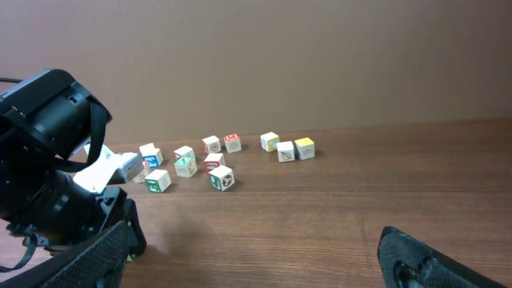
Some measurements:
How much space is there between your fingertips and the pale wooden cube at 221,174? Answer: Roughly 0.352 m.
If we only count the gripper's forward direction, how far is the red-faced cube at 214,160 from the fingertips? Answer: Roughly 0.359 m.
Say whether the arm needs to shift left or right to align with the red-faced cube at 214,160. Answer: Left.
